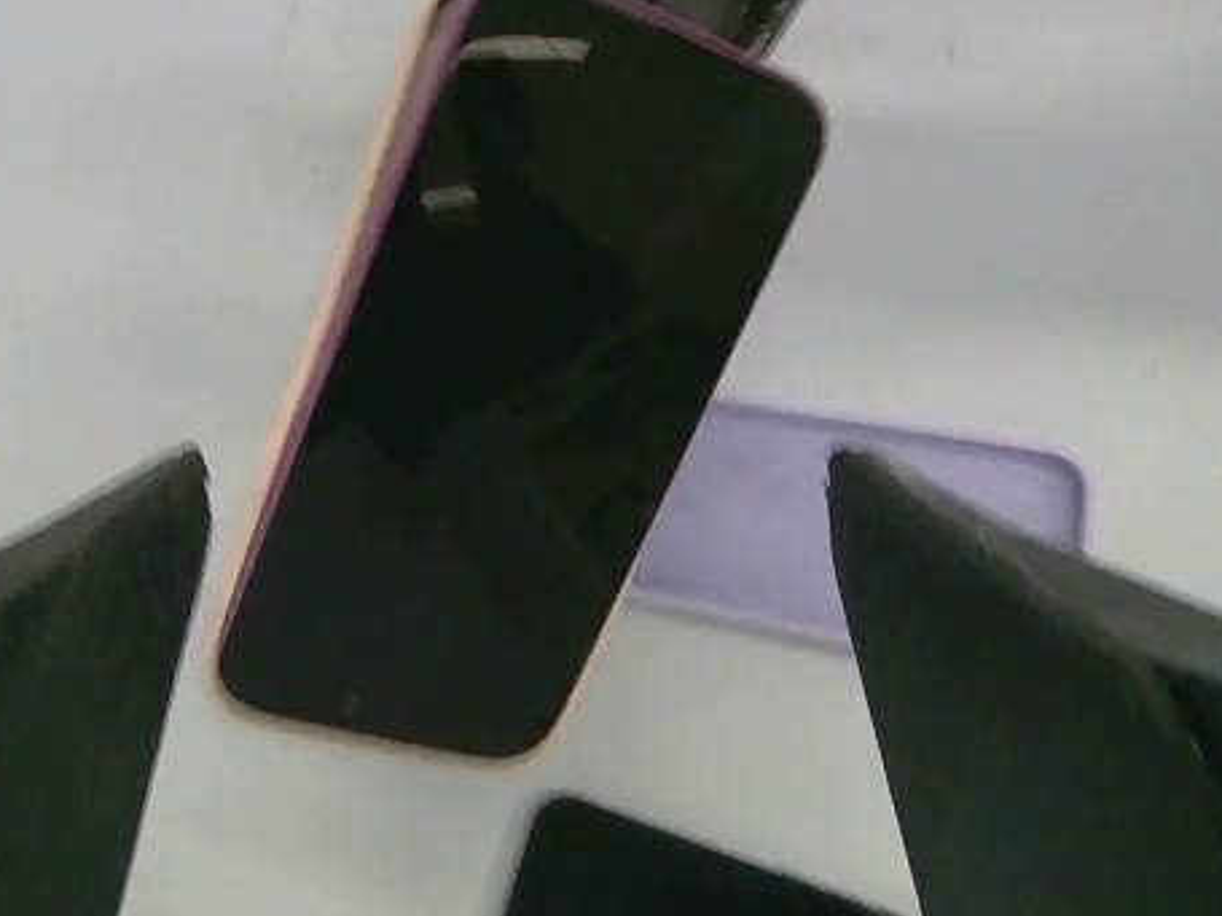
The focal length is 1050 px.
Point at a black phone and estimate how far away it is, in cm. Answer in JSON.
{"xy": [592, 173], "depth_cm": 18.0}
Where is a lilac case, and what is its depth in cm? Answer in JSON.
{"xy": [734, 552], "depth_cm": 36.0}
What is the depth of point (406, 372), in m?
0.181
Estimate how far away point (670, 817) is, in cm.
33.6
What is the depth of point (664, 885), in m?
0.323
